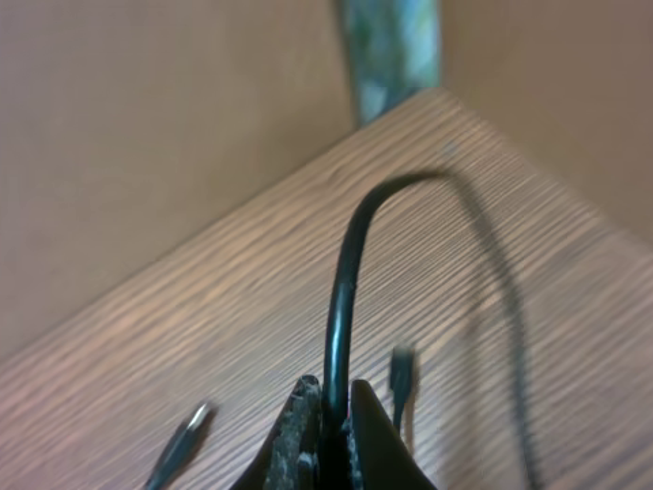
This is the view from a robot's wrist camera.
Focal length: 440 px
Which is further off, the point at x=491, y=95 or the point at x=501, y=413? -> The point at x=491, y=95.
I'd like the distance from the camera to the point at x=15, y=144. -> 8.8 inches.
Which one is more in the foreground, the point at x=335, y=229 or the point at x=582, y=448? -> The point at x=582, y=448.
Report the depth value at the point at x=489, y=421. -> 8.8 inches.
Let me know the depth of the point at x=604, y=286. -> 9.6 inches.
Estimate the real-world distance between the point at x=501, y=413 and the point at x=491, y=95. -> 7.7 inches.
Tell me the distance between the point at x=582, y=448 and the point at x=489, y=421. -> 1.7 inches.
